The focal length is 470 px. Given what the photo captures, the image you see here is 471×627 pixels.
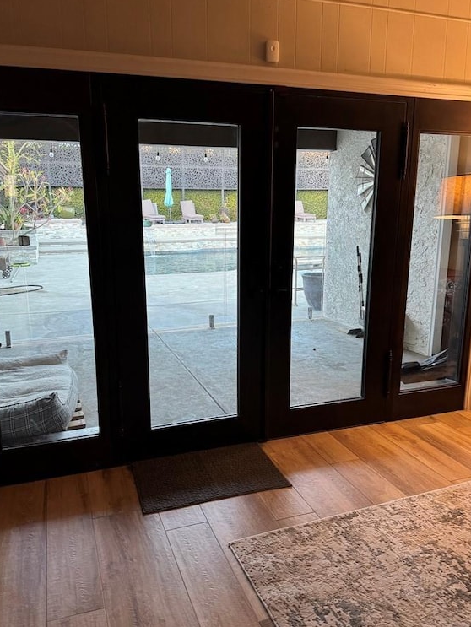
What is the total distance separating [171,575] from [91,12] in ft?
8.37

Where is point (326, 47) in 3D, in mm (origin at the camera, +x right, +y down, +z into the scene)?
(512, -1502, 2666)

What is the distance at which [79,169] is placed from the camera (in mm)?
2367

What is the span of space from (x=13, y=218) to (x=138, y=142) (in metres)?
0.73

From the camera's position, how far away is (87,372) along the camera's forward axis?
8.63 feet

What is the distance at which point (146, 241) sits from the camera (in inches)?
101

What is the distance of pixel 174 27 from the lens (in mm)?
2379

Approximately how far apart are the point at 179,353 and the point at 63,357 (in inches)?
26.1

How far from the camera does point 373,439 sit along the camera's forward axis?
3034 millimetres

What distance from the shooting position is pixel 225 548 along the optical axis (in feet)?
6.68

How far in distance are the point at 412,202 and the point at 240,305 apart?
1.29 meters

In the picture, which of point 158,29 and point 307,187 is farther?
point 307,187

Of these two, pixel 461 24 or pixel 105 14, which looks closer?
pixel 105 14

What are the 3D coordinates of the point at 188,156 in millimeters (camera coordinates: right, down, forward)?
(-259, -865, 2593)

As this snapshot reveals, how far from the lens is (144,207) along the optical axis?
8.26ft

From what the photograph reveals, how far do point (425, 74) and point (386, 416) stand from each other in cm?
221

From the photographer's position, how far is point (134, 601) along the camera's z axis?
1751 millimetres

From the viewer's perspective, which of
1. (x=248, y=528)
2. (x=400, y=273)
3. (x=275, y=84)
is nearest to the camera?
(x=248, y=528)

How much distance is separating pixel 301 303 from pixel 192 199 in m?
0.97

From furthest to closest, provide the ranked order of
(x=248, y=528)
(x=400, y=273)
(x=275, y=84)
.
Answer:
(x=400, y=273), (x=275, y=84), (x=248, y=528)

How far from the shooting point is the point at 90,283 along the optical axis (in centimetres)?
249

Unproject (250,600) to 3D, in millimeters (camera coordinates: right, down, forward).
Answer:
(55, 1071, 1756)
